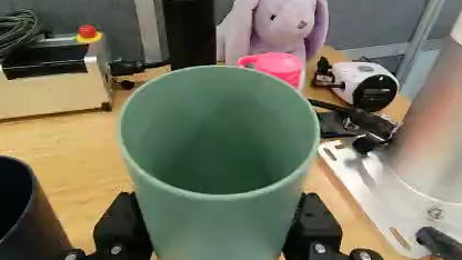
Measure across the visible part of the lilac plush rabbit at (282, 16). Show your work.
True size ~ 19.9 cm
Endpoints: (224, 19), (327, 14)
Size in pixels = sqrt((327 - 224)**2 + (19 - 14)**2) = 103 px
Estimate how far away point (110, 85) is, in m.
0.503
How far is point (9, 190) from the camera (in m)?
0.189
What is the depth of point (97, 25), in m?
0.594
